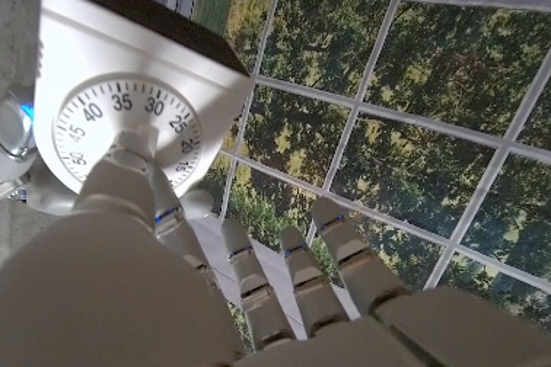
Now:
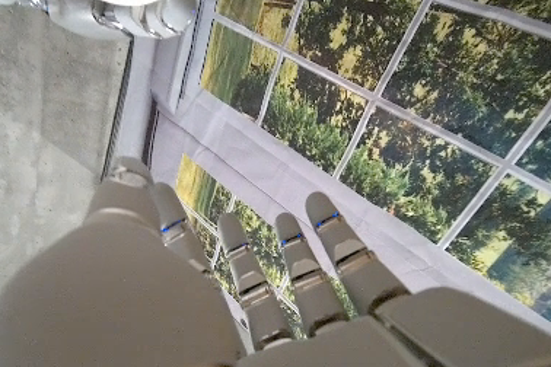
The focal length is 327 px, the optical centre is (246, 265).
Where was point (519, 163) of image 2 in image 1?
[463, 243]
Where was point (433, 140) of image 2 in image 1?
[383, 227]
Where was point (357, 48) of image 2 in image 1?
[301, 151]
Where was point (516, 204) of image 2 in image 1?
[470, 278]
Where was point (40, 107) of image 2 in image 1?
[7, 222]
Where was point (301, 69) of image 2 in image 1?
[253, 171]
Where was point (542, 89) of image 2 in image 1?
[468, 179]
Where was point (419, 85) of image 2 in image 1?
[361, 180]
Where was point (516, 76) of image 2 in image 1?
[443, 169]
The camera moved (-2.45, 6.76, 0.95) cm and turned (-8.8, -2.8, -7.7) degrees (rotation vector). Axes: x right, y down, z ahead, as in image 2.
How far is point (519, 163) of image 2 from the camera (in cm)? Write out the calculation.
In image 1: (463, 243)
Lens distortion: small, but non-square pixels can throw off triangulation
Depth by eye ~ 42.7 cm
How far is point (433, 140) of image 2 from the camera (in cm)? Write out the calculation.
In image 1: (383, 227)
Lens distortion: small, but non-square pixels can throw off triangulation
Depth by eye ~ 48.0 cm
